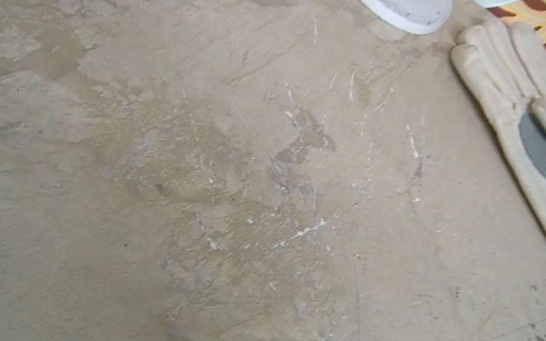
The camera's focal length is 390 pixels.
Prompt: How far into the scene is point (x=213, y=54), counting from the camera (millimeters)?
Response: About 238mm.

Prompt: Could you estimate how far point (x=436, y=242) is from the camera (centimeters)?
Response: About 24.2cm.

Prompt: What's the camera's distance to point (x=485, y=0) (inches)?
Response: About 17.0in.

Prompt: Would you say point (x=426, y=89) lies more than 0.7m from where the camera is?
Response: No.

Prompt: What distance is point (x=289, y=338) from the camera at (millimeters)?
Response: About 185mm.

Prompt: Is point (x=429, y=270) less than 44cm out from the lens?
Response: Yes.

